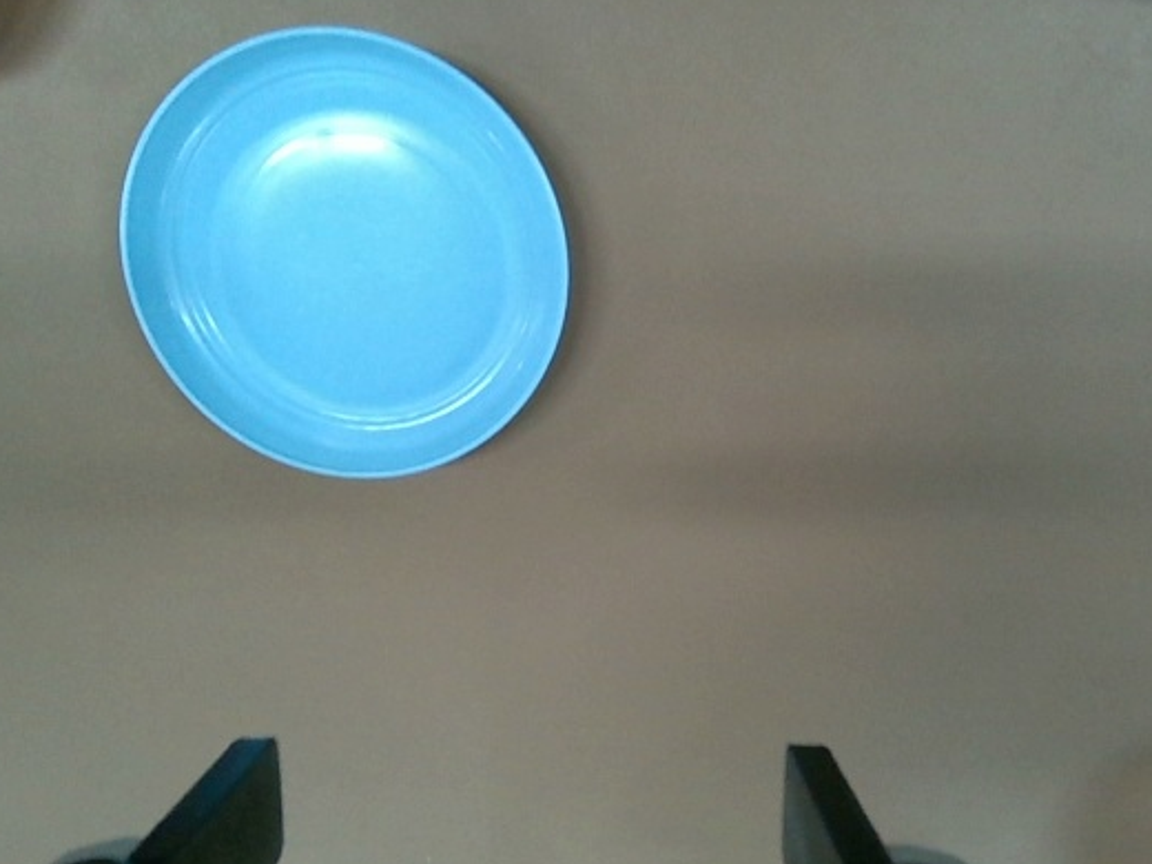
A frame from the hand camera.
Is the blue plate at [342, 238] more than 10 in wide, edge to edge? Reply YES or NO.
NO
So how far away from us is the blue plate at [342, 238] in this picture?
roughly 39.5 cm
